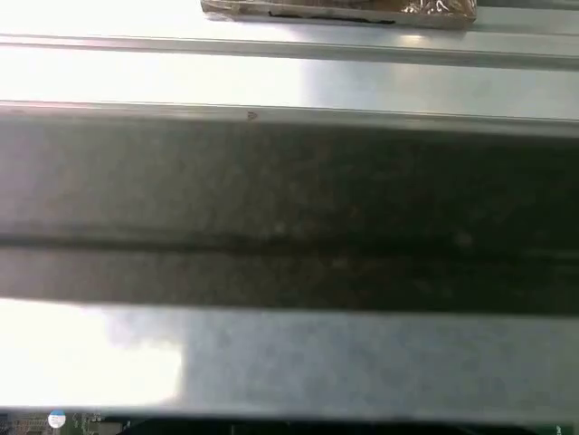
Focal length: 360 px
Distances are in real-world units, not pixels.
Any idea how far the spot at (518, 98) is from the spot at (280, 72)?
roughly 5.5 inches
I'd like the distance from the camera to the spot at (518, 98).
roughly 8.1 inches
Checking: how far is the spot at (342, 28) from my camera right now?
roughly 8.3 inches
